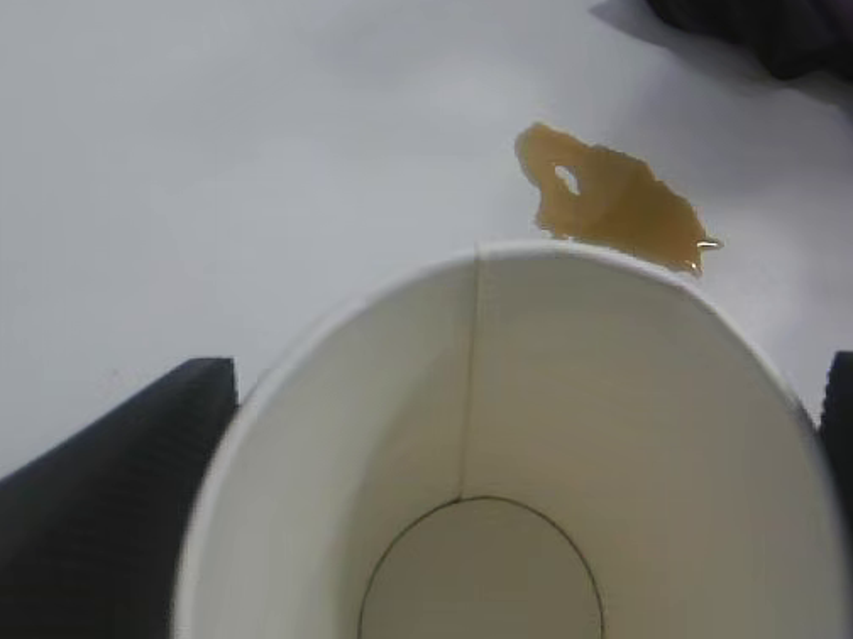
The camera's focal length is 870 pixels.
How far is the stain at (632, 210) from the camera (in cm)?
29.6
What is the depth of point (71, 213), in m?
0.28
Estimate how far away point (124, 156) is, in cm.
29.4
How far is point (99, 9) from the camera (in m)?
0.33
